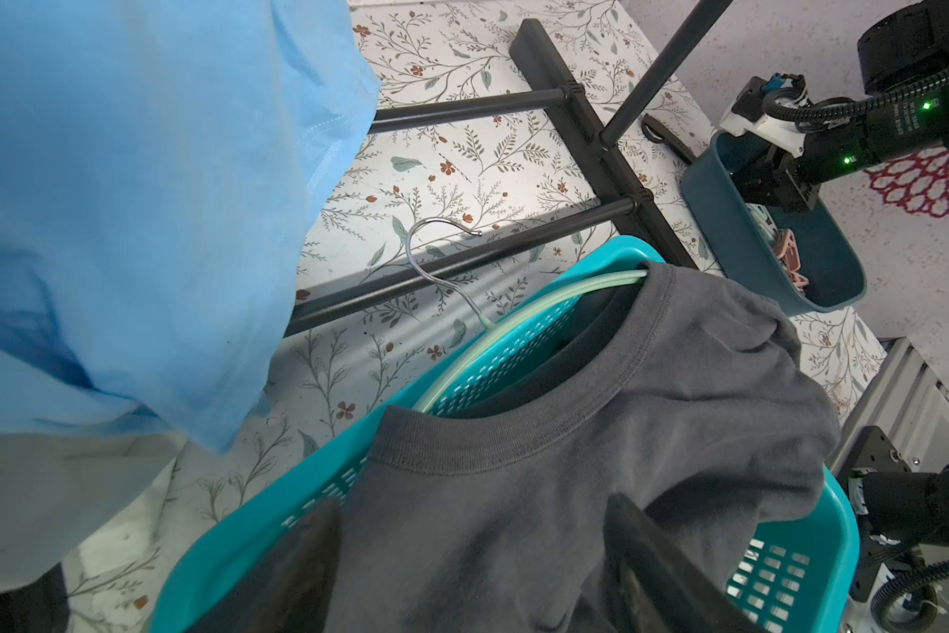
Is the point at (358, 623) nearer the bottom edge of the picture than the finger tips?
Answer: Yes.
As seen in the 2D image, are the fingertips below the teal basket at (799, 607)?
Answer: No.
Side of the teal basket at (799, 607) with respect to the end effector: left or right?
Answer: Going by the photo, right.
